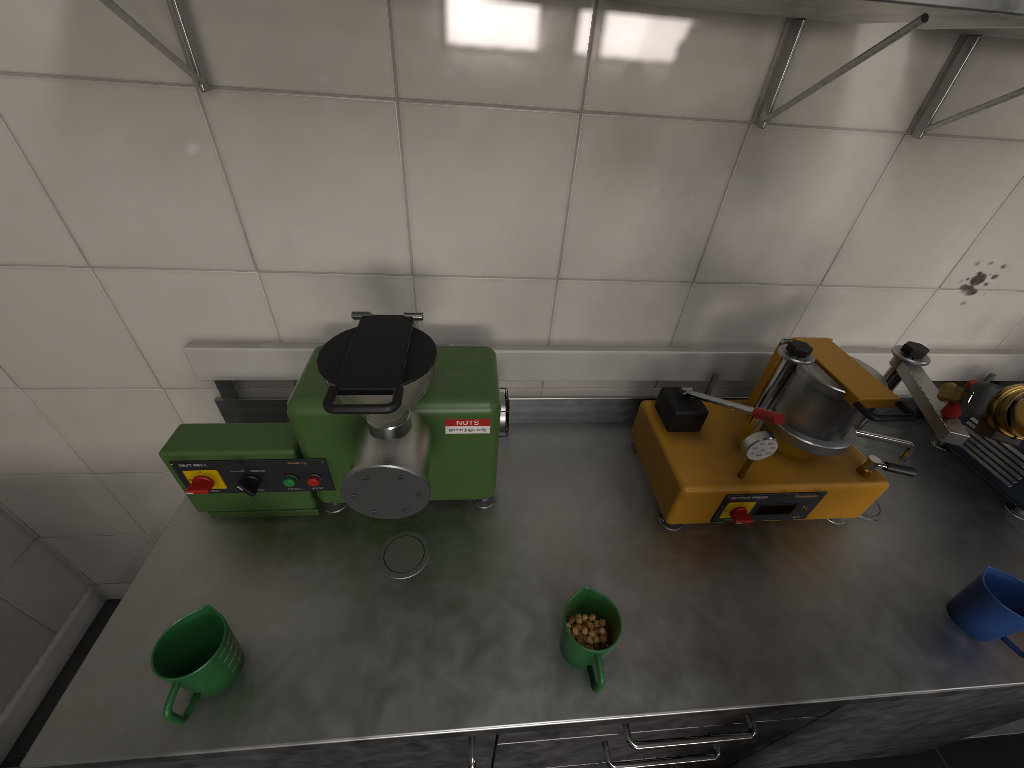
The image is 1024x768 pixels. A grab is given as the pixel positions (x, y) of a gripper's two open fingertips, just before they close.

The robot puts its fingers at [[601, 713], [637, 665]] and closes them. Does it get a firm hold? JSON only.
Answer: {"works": false, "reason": "misses"}

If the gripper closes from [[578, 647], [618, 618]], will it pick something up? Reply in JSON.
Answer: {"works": false, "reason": "finger_hits_object"}

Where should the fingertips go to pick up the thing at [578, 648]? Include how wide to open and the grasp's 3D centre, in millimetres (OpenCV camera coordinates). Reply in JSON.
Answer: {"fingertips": [[580, 686], [619, 645]], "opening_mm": 88, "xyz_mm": [134, 427, 644]}

